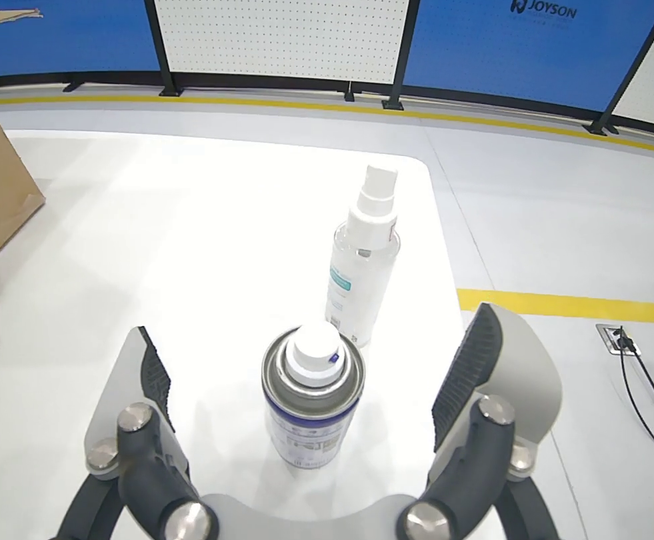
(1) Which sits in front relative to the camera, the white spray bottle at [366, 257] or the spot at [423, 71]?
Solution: The white spray bottle at [366, 257].
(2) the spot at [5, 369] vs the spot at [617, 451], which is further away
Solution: The spot at [617, 451].
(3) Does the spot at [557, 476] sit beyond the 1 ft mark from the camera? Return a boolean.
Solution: True
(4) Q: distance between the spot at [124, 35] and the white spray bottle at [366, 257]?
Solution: 8.5 ft.
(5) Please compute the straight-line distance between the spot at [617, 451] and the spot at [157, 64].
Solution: 9.4 ft.
